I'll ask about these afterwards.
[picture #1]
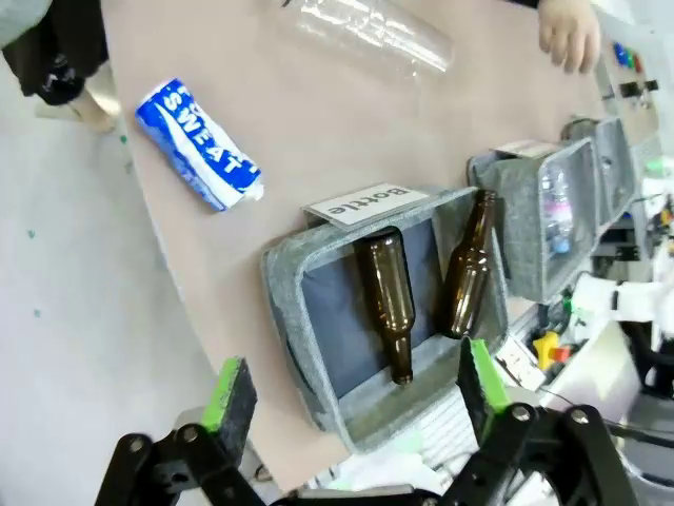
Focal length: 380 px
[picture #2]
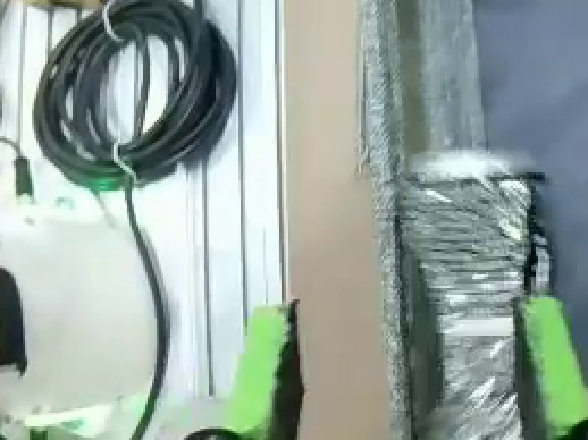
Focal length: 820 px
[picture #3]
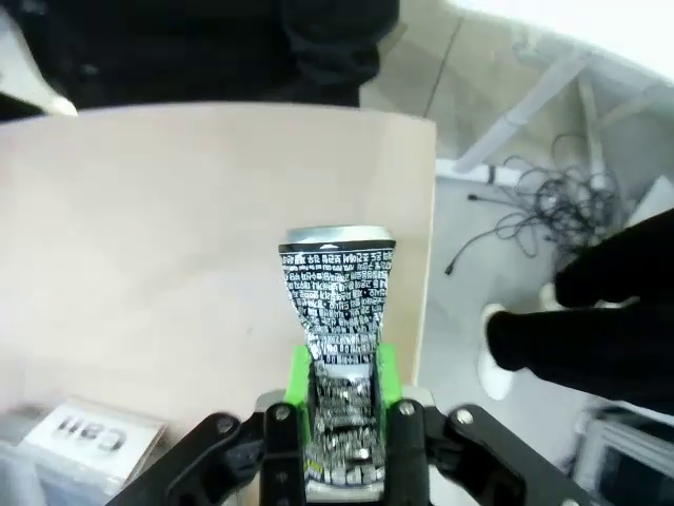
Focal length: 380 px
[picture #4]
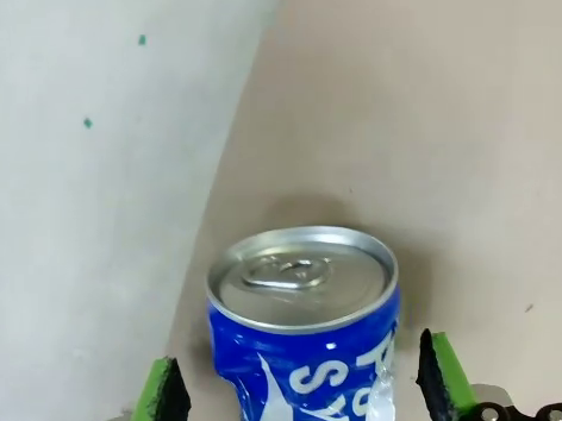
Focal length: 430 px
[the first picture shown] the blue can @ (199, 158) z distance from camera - 30.4cm
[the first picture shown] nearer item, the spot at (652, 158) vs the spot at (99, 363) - The spot at (99, 363)
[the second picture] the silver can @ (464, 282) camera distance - 35.0cm
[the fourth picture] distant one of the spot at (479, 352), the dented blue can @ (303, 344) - The spot at (479, 352)
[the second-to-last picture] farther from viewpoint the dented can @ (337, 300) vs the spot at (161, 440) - The spot at (161, 440)
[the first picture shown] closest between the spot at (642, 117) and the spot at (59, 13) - The spot at (59, 13)
